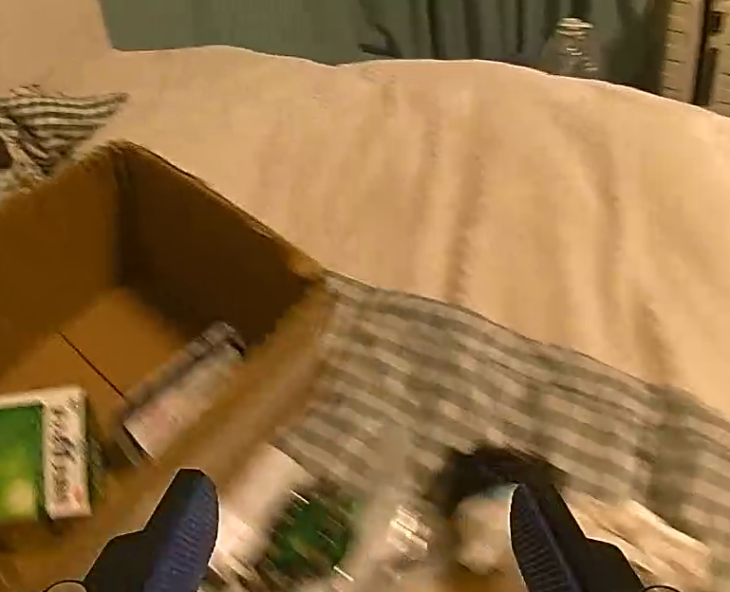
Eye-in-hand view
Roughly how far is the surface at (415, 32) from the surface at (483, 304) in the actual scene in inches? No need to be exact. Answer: 87 in
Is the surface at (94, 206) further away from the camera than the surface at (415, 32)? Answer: No
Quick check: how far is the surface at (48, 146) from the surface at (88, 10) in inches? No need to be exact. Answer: 20 in
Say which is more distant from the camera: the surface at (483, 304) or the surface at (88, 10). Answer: The surface at (88, 10)
